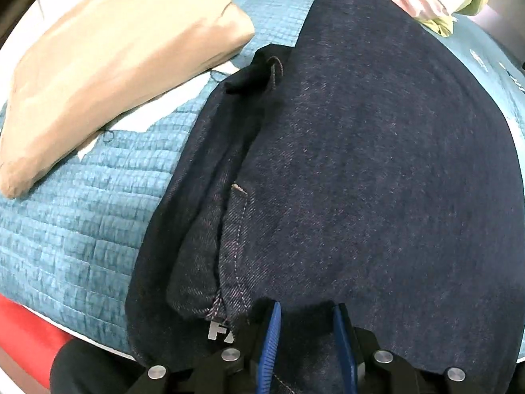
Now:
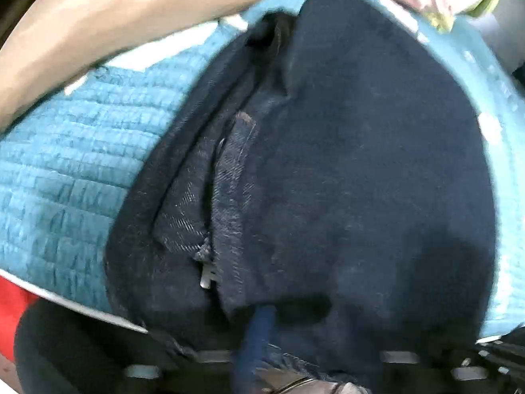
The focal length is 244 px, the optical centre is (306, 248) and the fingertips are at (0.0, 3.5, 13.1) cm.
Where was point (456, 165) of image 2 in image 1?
[479, 173]
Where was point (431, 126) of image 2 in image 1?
[449, 137]
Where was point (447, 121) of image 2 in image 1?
[465, 128]
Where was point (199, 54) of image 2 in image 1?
[194, 111]
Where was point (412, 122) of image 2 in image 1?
[428, 137]
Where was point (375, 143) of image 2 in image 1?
[390, 169]
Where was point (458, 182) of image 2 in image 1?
[482, 193]
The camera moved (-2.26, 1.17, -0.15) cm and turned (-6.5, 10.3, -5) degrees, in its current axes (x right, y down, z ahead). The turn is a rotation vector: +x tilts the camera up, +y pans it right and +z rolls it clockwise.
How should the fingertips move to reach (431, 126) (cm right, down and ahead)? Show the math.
In image 1: (449, 137)
Lens distortion: too large to triangulate
Estimated depth ≈ 14.8 cm
Right of the camera ≈ 9.3 cm
Down from the camera ≈ -9.1 cm
Offset = (right, down, depth) - fingertips = (9.3, -9.1, 14.8) - (0.0, 3.5, 13.1) = (9.3, -12.6, 1.7) cm
Is that point where the fingertips would close? no
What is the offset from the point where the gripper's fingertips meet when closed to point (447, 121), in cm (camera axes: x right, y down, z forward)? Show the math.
In image 1: (465, 128)
Lens distortion: too large to triangulate
Estimated depth ≈ 15.4 cm
Right of the camera ≈ 11.4 cm
Down from the camera ≈ -10.3 cm
Offset = (right, down, depth) - fingertips = (11.4, -10.3, 15.4) - (0.0, 3.5, 13.1) = (11.4, -13.8, 2.3) cm
Is that point where the fingertips would close? no
